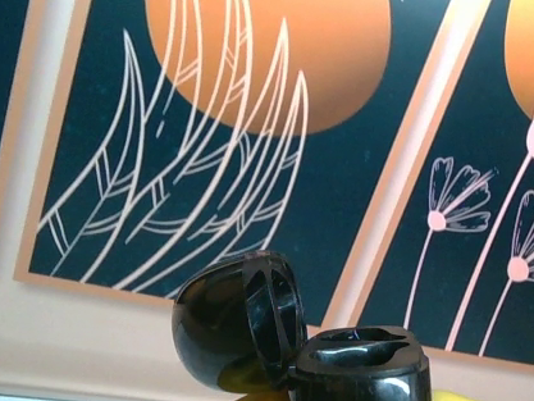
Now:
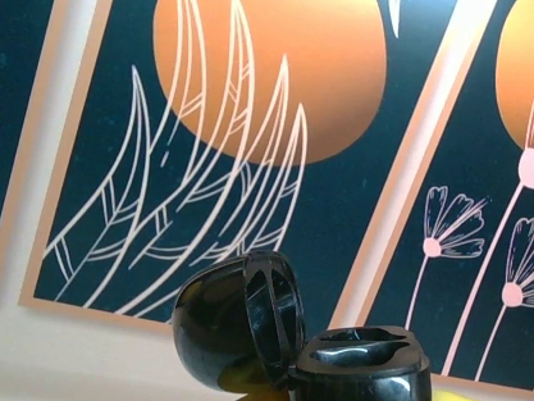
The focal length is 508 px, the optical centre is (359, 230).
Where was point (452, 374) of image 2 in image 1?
[456, 349]
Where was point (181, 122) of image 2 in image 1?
[176, 90]
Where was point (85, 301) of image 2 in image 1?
[81, 276]
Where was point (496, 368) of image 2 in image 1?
[500, 343]
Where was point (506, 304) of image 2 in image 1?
[511, 279]
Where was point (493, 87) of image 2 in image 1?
[502, 54]
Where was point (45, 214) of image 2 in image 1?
[37, 187]
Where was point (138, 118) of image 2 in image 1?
[132, 86]
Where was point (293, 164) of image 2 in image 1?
[294, 134]
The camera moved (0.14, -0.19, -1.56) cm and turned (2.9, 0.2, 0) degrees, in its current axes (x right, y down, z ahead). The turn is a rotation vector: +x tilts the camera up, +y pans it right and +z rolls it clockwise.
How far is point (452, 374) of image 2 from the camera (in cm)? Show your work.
In image 1: (456, 349)
Lens distortion: small
Without the rotation = (456, 349) rotated by (-2.9, -0.2, 0) degrees = (455, 376)
Shift in x = 455 - 452 = 3 px, too small to triangulate
Depth ≈ 69.1 cm
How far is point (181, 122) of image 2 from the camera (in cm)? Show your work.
In image 1: (176, 90)
Lens distortion: small
Without the rotation = (176, 90) rotated by (-2.9, -0.2, 0) degrees = (176, 117)
Shift in x = 176 - 181 = -5 px, too small to triangulate
Depth ≈ 48.6 cm
